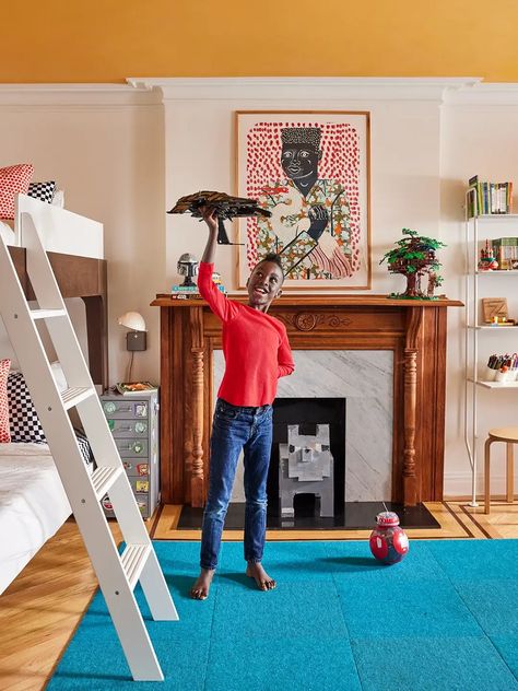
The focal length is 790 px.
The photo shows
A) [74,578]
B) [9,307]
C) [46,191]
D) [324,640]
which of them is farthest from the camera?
[46,191]

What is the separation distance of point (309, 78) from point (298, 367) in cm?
172

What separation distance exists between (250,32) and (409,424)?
2415 millimetres

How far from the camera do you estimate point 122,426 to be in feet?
14.8

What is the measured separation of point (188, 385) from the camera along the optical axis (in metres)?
4.78

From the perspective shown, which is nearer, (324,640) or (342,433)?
(324,640)

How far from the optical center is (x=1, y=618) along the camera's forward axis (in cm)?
321

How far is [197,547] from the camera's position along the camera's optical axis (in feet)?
13.2

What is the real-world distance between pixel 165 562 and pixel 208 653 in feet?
3.16

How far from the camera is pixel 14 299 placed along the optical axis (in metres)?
2.51

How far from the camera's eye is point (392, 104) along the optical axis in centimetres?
475

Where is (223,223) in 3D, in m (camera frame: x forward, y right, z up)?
(4.74, -0.21, 0.73)

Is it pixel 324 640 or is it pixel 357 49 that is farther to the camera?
pixel 357 49

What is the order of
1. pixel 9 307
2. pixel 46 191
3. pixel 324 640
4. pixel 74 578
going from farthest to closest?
pixel 46 191 → pixel 74 578 → pixel 324 640 → pixel 9 307

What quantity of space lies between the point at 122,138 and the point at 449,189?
205cm

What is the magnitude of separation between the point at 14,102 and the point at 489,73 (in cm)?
287

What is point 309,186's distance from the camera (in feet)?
15.7

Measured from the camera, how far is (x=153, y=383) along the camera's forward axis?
196 inches

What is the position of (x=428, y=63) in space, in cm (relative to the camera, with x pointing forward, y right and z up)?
(458, 99, 163)

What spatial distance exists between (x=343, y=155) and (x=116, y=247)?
4.96ft

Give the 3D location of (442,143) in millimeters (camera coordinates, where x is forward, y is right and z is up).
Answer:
(4895, 1137, 1252)

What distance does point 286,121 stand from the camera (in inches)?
187

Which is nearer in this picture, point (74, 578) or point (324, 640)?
point (324, 640)
